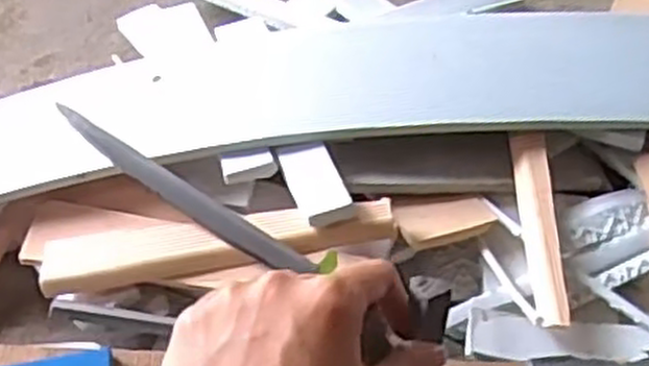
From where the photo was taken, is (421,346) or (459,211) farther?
(459,211)

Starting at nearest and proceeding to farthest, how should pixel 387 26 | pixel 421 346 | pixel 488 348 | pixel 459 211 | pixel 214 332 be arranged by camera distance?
pixel 214 332 < pixel 421 346 < pixel 488 348 < pixel 459 211 < pixel 387 26

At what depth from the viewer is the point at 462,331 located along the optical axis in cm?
65.0

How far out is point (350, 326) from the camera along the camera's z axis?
0.988 feet

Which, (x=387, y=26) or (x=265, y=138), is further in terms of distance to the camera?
(x=387, y=26)

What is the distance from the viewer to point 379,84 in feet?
2.505

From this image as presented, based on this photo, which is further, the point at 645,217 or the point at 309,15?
the point at 309,15

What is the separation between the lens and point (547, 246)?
0.670 metres

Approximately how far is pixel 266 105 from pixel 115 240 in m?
0.177

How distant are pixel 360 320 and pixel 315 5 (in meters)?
0.637

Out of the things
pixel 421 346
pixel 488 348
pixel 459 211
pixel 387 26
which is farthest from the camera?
pixel 387 26

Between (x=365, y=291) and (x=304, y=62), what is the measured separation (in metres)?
0.491

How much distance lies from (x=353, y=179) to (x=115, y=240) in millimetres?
209

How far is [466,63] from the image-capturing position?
79.9cm

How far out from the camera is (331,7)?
2.900 feet

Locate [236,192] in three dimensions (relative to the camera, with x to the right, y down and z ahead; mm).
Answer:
(-75, 8, 695)

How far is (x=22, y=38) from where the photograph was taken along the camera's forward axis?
3.068ft

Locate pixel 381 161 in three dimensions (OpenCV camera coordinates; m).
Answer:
(0.051, -0.020, 0.737)

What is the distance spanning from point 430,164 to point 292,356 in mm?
469

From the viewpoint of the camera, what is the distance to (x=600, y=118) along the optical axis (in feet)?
2.548

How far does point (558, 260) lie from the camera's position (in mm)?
660

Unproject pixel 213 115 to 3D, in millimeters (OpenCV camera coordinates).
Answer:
(-98, -60, 711)

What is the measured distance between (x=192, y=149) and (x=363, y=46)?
0.216 m
